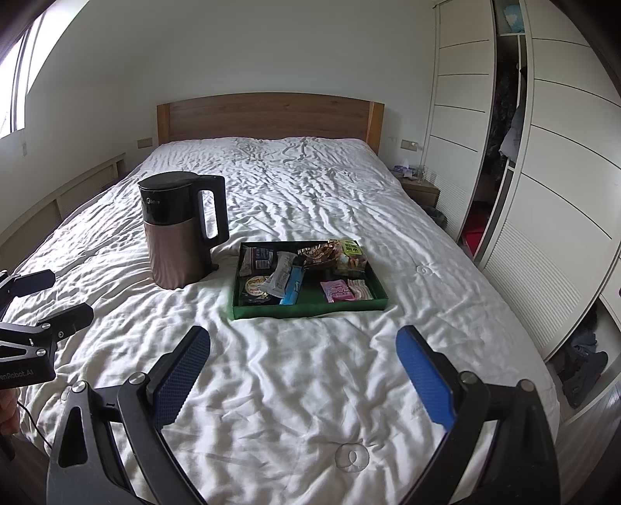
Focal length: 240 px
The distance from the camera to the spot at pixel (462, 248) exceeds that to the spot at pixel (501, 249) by 0.50 metres.
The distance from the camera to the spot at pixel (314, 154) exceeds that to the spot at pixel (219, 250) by 0.81 metres.
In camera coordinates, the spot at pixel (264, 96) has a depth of 1.48 metres.
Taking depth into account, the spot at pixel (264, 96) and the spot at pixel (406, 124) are 1.20 metres apart.
